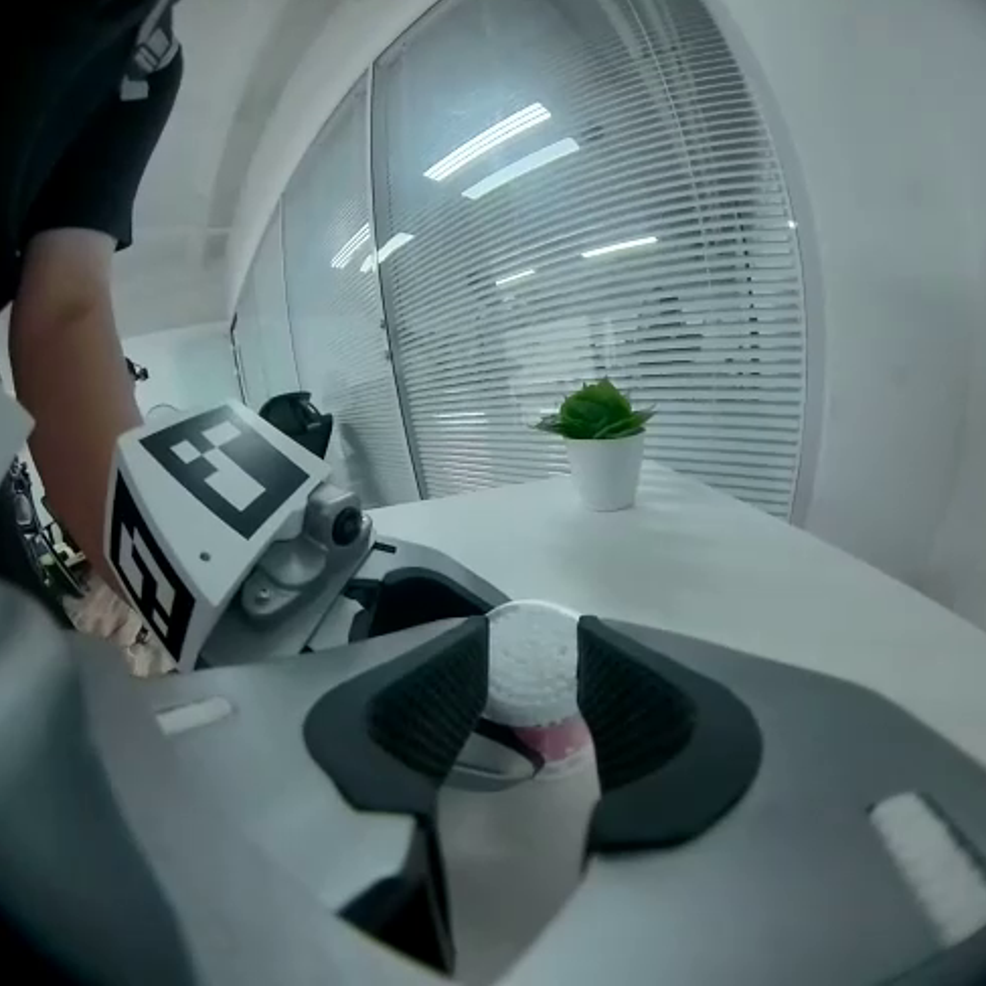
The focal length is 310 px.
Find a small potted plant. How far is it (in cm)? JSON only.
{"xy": [598, 422], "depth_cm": 34.9}
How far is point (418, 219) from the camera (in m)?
0.759
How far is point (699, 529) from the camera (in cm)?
31.5
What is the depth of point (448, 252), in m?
0.739
